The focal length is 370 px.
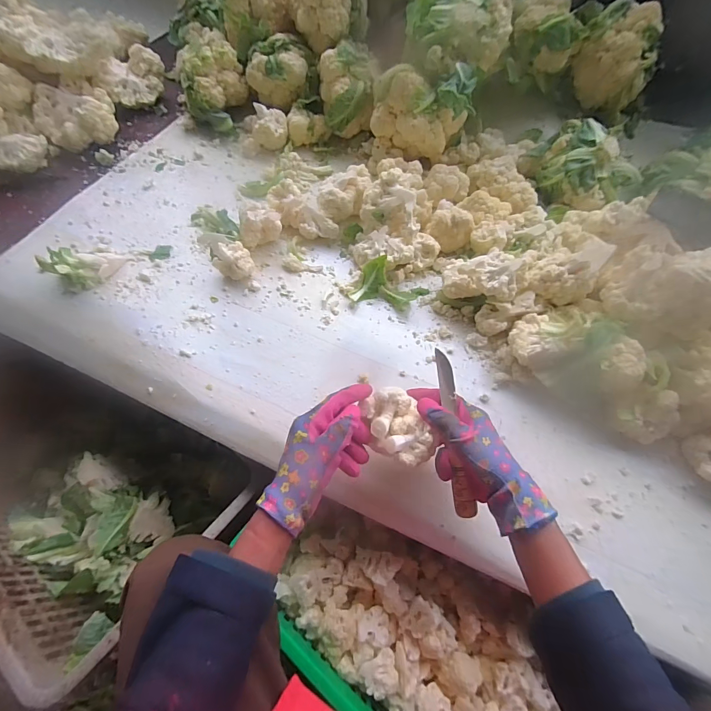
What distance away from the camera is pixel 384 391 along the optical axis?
0.42 m

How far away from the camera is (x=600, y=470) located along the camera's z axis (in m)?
0.49

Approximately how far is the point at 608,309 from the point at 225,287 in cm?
57.2

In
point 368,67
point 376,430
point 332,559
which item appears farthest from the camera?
point 368,67

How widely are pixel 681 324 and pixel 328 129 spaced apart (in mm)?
723

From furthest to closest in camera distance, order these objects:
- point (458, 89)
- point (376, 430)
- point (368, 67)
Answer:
point (368, 67), point (458, 89), point (376, 430)

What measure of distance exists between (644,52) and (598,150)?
23.2cm

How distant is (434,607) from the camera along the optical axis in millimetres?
474

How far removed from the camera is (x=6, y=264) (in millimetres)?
605

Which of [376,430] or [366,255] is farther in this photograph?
[366,255]

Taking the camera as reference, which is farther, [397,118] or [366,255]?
[397,118]

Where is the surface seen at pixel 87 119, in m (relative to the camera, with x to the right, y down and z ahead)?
(-0.509, -0.449, 0.704)

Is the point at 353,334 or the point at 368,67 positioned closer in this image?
the point at 353,334

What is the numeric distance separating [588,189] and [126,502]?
0.96m

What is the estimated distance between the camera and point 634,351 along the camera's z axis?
18.22 inches

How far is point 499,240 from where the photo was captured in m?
0.60

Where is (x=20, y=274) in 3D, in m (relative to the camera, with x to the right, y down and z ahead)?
(-0.532, -0.128, 0.588)

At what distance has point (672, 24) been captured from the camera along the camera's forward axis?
78.3 centimetres

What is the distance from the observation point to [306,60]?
0.77m

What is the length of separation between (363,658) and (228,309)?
1.696 feet

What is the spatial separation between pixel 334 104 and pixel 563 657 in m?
0.88

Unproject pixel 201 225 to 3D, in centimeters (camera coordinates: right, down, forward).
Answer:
(-27.7, -23.4, 66.6)

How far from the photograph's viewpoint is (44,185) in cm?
70.7
